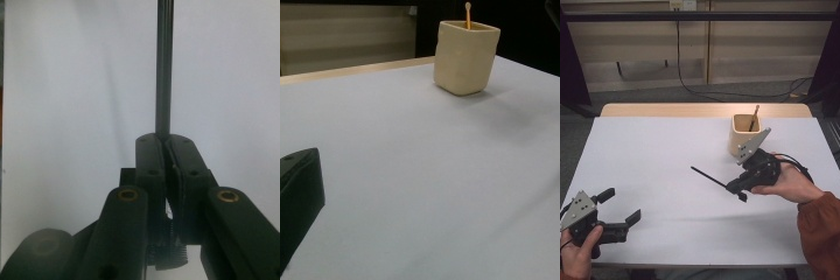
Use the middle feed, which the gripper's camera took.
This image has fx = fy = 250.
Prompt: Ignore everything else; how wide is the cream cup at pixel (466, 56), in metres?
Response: 0.095 m

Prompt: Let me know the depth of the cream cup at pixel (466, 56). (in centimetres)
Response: 39.7 cm

